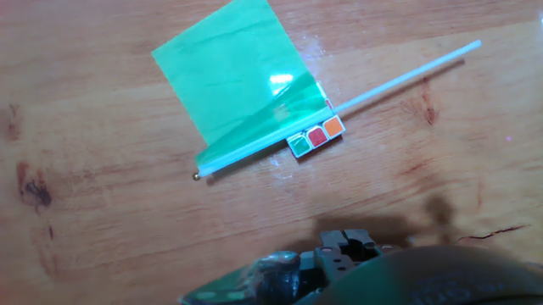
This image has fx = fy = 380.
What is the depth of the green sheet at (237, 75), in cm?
40.4
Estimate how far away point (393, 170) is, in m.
0.41
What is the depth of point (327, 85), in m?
0.41
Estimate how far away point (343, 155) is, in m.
0.41
